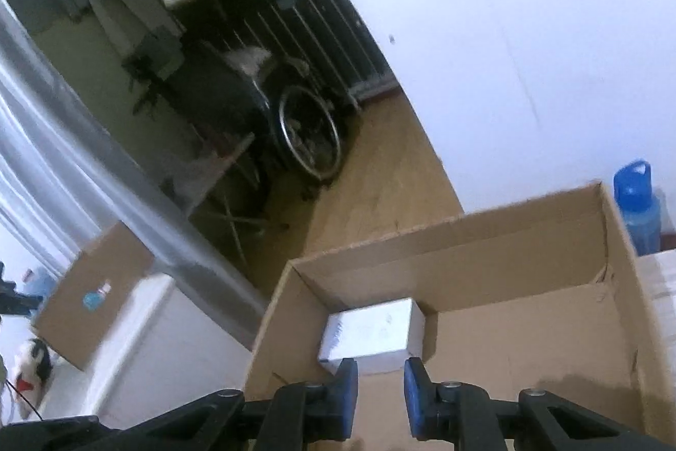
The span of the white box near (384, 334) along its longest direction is 4 in.
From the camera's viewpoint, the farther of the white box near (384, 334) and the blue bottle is the blue bottle.
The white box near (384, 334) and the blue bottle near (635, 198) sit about 20 in from each other.
